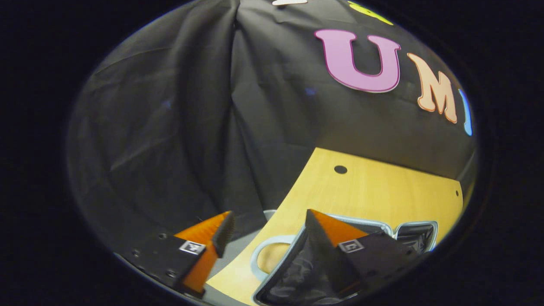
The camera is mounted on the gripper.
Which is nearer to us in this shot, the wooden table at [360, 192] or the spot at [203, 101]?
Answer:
wooden table at [360, 192]
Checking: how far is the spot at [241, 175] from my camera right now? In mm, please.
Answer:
743
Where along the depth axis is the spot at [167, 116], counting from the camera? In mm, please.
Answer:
369
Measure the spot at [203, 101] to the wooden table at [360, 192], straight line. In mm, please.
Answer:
696
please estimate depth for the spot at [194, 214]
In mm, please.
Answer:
581
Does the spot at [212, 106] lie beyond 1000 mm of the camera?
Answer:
Nope
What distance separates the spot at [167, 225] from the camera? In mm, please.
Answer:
456
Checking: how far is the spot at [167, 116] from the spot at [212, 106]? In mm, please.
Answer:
193
